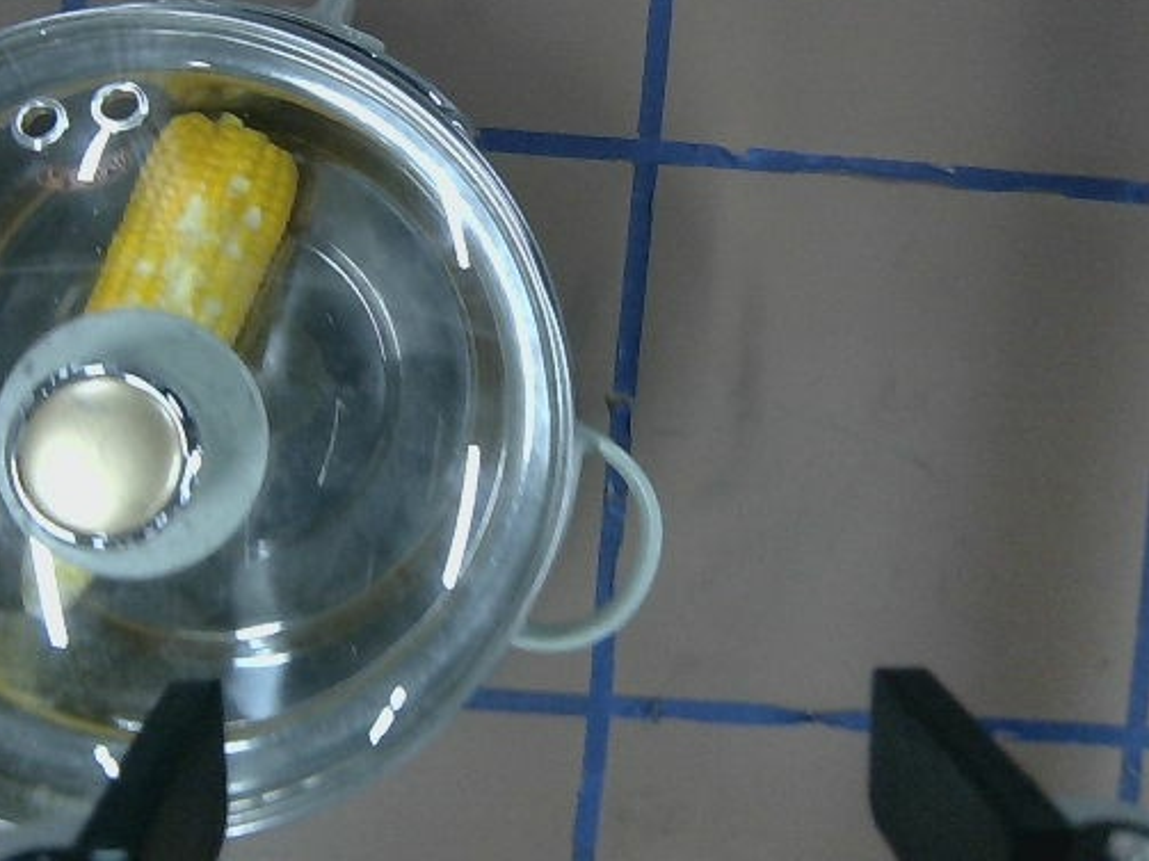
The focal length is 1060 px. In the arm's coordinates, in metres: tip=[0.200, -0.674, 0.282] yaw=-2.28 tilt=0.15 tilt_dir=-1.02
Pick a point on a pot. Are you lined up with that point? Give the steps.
Pot: at (149, 359)
Where the gripper would land: (482, 529)
Offset right in the image ≈ -0.082 m
Offset up in the image ≈ 0.053 m
Image right, in the arm's axes = (cos(yaw), sin(yaw)) = (cos(-2.28), sin(-2.28)) = (-0.651, -0.759)
Image up, in the arm's axes = (-sin(yaw), cos(yaw)) = (0.759, -0.651)
Move = offset right × image right + offset up × image up = -0.082 × (-0.651, -0.759) + 0.053 × (0.759, -0.651) = (0.094, 0.028) m
Target = tip + move = (0.200, -0.674) + (0.094, 0.028) = (0.294, -0.646) m
Distance to move = √(0.094² + 0.028²) = 0.098 m
Lined up (within 0.02 m)? 0.098 ≥ 0.02, so no
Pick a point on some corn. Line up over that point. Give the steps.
Corn: at (206, 220)
Where the gripper would land: (482, 529)
Offset right in the image ≈ -0.085 m
Offset up in the image ≈ 0.098 m
Image right, in the arm's axes = (cos(yaw), sin(yaw)) = (cos(-2.28), sin(-2.28)) = (-0.651, -0.759)
Image up, in the arm's axes = (-sin(yaw), cos(yaw)) = (0.759, -0.651)
Move = offset right × image right + offset up × image up = -0.085 × (-0.651, -0.759) + 0.098 × (0.759, -0.651) = (0.130, 0.001) m
Target = tip + move = (0.200, -0.674) + (0.130, 0.001) = (0.330, -0.673) m
Distance to move = √(0.130² + 0.001²) = 0.130 m
Lined up already (within 0.02 m)? 0.130 ≥ 0.02, so no
